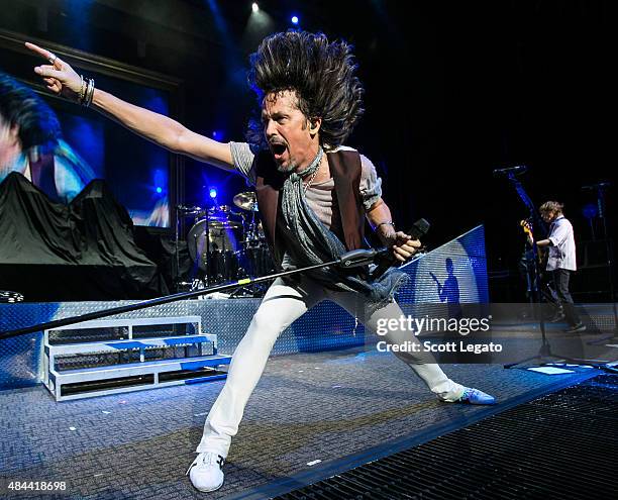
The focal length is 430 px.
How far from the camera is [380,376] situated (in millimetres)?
4105

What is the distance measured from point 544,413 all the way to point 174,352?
392 cm

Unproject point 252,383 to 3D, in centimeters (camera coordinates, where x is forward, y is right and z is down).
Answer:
(205, -27, 63)

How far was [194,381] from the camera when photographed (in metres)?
4.04

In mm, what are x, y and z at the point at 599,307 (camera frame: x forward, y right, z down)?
(6902, 4637, 919)

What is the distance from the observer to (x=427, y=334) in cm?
674

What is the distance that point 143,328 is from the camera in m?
5.39

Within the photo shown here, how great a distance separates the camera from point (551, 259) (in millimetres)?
6602

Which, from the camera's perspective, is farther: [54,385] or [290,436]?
[54,385]

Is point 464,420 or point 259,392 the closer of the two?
point 464,420

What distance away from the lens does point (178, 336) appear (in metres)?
4.41

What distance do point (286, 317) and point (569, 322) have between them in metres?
6.00

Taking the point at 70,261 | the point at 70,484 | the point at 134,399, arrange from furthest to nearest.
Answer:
the point at 70,261, the point at 134,399, the point at 70,484

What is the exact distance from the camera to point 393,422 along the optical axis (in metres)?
2.64

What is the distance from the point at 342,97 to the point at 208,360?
283cm

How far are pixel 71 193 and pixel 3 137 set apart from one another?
135cm

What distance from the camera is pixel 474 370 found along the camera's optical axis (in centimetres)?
426

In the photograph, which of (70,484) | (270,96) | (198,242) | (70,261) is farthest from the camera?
(198,242)

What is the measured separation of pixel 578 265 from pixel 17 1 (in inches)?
463

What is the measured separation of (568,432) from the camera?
2312mm

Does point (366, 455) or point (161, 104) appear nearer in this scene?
point (366, 455)

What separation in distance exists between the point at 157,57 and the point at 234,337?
719 cm

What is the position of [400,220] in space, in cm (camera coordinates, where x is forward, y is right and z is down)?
(1041, 220, -71)
